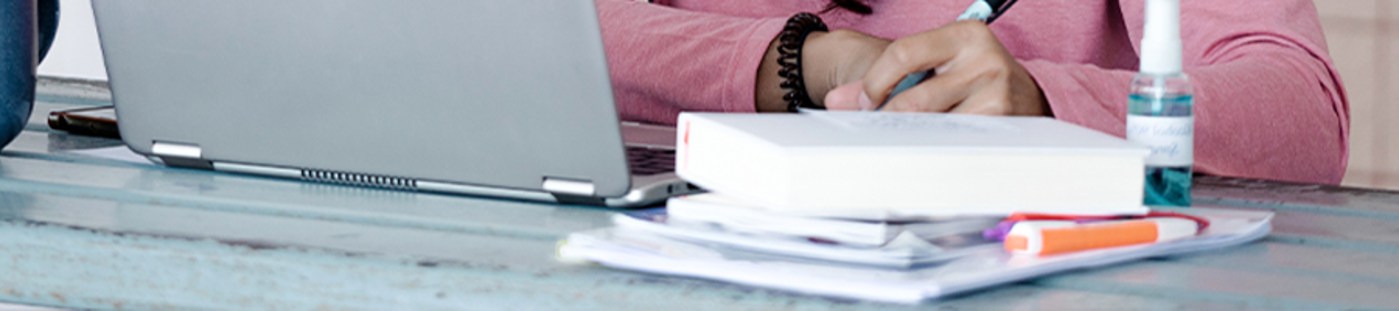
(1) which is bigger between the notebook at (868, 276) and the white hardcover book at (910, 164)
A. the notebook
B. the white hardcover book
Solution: A.
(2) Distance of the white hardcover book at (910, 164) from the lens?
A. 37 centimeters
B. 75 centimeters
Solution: B.
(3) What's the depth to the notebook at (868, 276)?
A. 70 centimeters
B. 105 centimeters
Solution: A.
